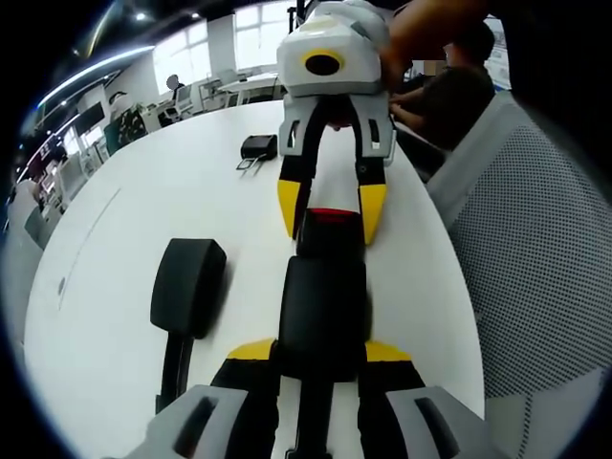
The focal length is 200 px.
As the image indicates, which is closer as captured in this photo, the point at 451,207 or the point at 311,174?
the point at 311,174

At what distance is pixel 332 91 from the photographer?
0.421 ft

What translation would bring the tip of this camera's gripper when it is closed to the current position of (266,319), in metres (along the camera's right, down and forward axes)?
(-0.039, -0.006, 0.016)

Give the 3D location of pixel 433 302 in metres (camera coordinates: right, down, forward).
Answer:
(0.092, 0.046, 0.136)

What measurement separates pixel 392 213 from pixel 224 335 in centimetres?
18.7

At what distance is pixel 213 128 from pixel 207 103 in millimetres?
4296

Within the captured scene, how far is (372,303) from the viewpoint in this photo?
13.9cm

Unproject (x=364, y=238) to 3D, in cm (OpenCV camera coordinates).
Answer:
(3.7, -0.5, 15.4)

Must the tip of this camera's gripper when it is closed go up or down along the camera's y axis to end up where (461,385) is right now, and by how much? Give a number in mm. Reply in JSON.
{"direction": "down", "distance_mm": 46}

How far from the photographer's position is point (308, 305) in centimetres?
11.0

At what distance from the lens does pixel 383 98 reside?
12.8 centimetres

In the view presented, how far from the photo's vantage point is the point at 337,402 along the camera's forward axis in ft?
0.320

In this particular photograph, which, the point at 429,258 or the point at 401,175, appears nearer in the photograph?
the point at 429,258

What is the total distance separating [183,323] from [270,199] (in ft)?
0.488

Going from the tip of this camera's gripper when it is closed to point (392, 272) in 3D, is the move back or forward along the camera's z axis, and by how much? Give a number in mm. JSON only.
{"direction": "forward", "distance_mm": 39}

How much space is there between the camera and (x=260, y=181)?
229 millimetres

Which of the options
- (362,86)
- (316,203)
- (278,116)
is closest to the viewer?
(362,86)

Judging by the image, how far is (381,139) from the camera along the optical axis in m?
0.136

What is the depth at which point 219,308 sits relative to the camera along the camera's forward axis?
0.443ft

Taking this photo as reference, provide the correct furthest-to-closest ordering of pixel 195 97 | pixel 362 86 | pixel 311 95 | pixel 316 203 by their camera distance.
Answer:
pixel 195 97
pixel 316 203
pixel 311 95
pixel 362 86

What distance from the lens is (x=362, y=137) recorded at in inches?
5.50

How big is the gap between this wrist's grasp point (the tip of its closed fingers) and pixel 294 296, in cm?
3.3

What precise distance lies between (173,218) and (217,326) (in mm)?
150

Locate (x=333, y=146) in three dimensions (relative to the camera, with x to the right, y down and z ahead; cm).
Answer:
(2.5, -15.0, 28.4)

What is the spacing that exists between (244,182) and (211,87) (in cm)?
453.3

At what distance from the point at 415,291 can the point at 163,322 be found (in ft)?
0.619

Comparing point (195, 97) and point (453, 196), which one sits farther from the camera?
point (195, 97)
